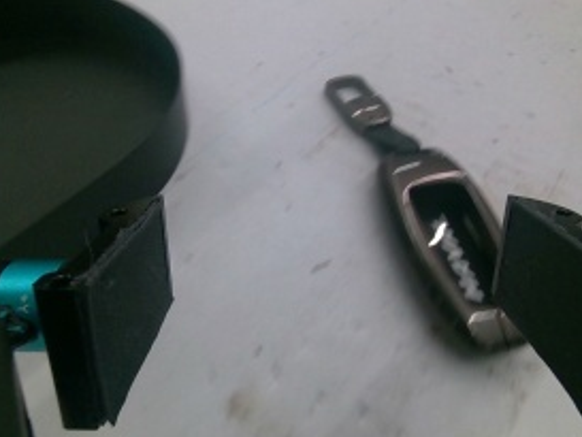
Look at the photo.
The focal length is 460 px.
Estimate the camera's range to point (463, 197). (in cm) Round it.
approximately 18 cm
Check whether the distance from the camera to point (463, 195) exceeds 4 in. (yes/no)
yes
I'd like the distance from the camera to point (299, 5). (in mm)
approximately 294 mm
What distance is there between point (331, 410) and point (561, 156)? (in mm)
approximately 168 mm
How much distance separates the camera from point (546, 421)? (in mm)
approximately 147 mm
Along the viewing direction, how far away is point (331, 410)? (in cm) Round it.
approximately 15 cm
